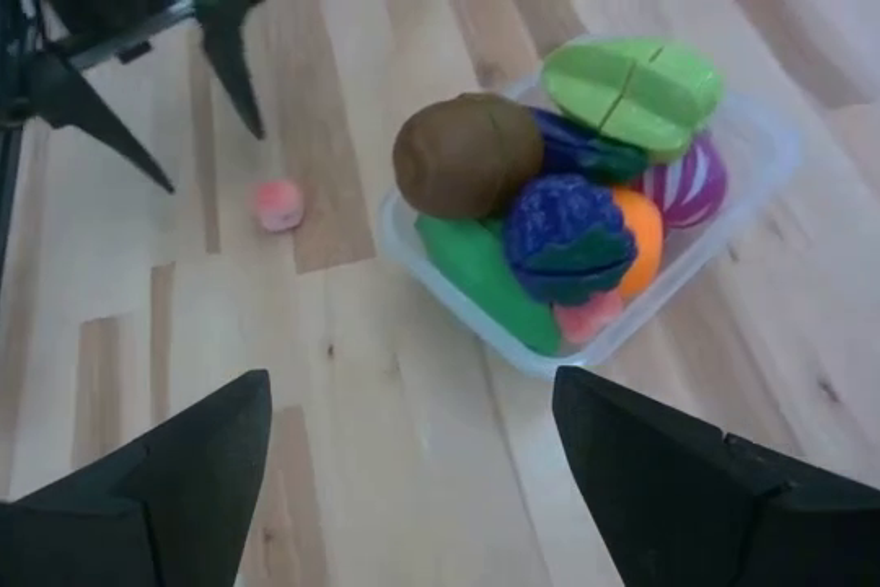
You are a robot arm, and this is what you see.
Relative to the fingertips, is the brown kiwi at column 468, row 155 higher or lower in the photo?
higher

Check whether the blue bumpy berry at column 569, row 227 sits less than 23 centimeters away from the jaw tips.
yep

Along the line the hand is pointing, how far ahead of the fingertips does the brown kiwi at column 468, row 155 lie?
0.127 meters

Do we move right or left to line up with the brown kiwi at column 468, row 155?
right

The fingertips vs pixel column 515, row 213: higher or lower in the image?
lower

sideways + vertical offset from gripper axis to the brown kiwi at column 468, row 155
right by 0.032 meters and up by 0.034 meters

